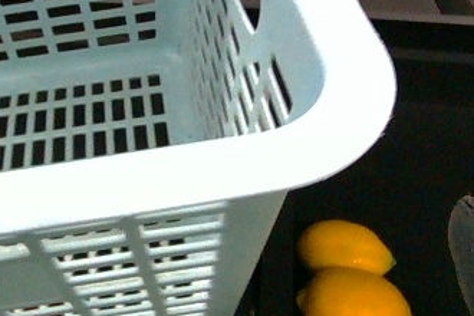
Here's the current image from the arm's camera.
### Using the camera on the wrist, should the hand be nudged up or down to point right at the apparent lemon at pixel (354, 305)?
Down

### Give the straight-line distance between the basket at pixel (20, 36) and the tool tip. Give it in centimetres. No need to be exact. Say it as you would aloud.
Thirty-four centimetres

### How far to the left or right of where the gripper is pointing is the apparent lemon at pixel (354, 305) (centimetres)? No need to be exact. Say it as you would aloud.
Right by fifteen centimetres

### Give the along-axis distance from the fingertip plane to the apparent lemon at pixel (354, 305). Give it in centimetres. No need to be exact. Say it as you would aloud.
Twenty-five centimetres

